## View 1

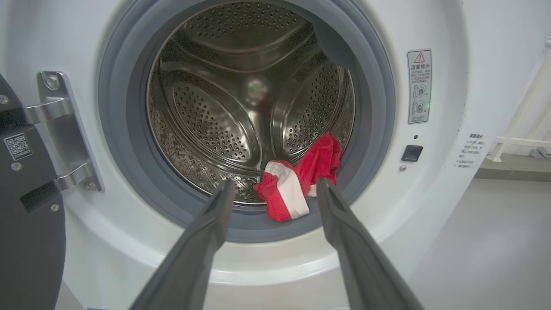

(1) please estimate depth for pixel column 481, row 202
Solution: 106.7 cm
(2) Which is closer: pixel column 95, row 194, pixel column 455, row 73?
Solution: pixel column 455, row 73
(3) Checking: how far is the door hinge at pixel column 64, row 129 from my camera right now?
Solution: 21.4 cm
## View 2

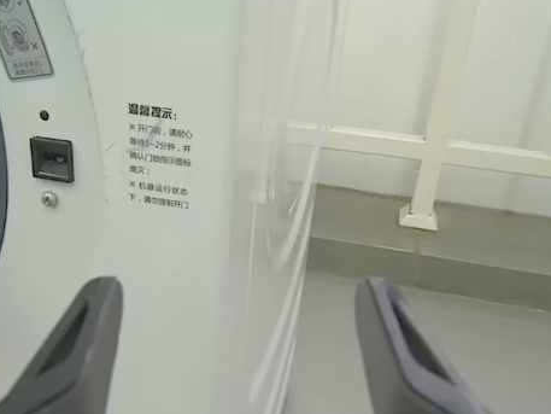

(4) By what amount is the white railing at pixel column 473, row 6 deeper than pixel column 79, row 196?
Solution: 80.4 cm
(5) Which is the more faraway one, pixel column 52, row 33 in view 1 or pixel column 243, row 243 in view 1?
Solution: pixel column 243, row 243 in view 1
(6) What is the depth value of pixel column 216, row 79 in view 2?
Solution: 24.7 cm
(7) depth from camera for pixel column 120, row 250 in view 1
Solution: 29.6 cm
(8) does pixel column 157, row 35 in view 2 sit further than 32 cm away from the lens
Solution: no
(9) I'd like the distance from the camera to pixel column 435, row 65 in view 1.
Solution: 22.1 cm
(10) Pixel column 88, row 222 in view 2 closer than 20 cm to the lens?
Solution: no
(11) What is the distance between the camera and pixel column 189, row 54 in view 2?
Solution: 24.6 cm
